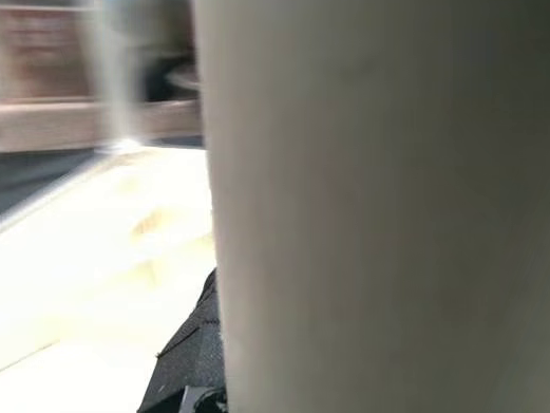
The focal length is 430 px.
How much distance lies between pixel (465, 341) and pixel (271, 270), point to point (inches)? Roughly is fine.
~1 inch
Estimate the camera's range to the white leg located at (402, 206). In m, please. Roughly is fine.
That's 0.05 meters.
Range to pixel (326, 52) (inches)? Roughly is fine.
2 inches, roughly.
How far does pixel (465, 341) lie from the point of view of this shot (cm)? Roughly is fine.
Around 5 centimeters.
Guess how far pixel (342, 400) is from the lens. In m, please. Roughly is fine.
0.06 meters.
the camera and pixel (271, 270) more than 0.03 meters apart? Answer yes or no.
Yes.
